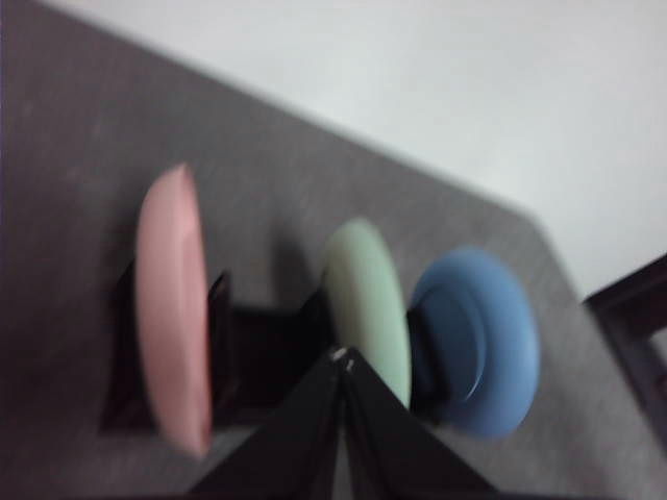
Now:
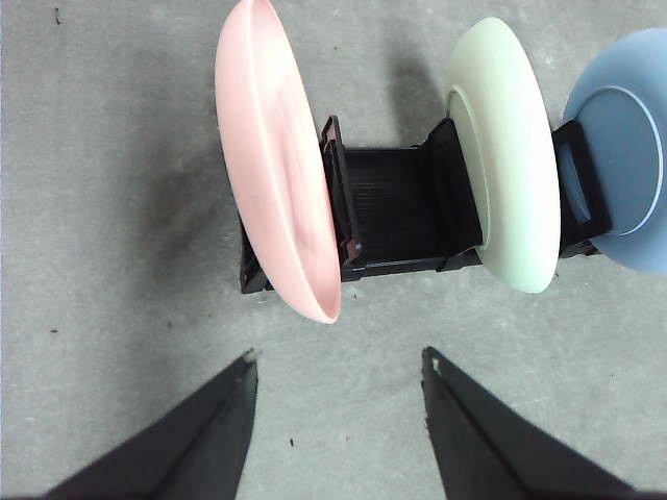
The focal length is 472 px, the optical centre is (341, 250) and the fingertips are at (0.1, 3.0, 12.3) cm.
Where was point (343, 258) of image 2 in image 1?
[217, 399]
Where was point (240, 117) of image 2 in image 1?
[161, 248]
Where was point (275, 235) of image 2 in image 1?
[172, 352]
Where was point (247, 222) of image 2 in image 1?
[147, 338]
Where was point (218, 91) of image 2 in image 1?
[143, 228]
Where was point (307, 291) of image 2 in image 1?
[188, 415]
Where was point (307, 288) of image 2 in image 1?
[189, 412]
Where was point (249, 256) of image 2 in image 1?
[118, 389]
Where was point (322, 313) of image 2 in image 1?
[196, 441]
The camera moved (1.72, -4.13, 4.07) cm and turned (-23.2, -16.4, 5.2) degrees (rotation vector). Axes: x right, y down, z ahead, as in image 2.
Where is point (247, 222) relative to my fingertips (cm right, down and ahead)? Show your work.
In image 1: (147, 338)
Lens distortion: small
With the camera's turn undone = (147, 338) rotated by (23.2, 16.4, -5.2) degrees = (293, 154)
Shift in y = 154 - 222 = -68 px
Pixels from centre = 154 - 250 = -96 px
Depth = (focal length * move down - pixels from centre * move ahead) / shift = (472 * (-4.13) - (-96) * 4.07) / (-68) = (-1949.36 - (-390.72)) / (-68) = -1558.64 / (-68) = 22.9 cm
Right of the camera = (x - centre x) * depth / focal length = (247 - 341) * 22.9 / 472 = -4.6 cm
Down from the camera = (y - centre y) * depth / focal length = (222 - 250) * 22.9 / 472 = -1.4 cm
Offset = (right, down, depth) - fingertips = (-4.6, -1.4, 22.9) - (0.1, 3.0, 12.3) = (-4.7, -4.4, 10.6) cm
If I closed now, would that point be between the fingertips? no
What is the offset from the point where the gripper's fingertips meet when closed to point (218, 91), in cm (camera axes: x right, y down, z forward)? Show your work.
In image 1: (143, 228)
Lens distortion: small
With the camera's turn undone = (143, 228) rotated by (23.2, 16.4, -5.2) degrees = (268, 44)
Shift in x = 268 - 218 = 50 px
Pixels from centre = 268 - 341 = -73 px
Depth = (focal length * move right - pixels from centre * move ahead) / shift = (472 * 1.72 - (-73) * 4.07) / 50 = (811.84 - (-297.11)) / 50 = 1108.95 / 50 = 22.2 cm
Right of the camera = (x - centre x) * depth / focal length = (218 - 341) * 22.2 / 472 = -5.8 cm
Down from the camera = (y - centre y) * depth / focal length = (91 - 250) * 22.2 / 472 = -7.5 cm
Offset = (right, down, depth) - fingertips = (-5.8, -7.5, 22.2) - (0.1, 3.0, 12.3) = (-5.9, -10.5, 9.9) cm
If I closed now, would that point be between the fingertips? no
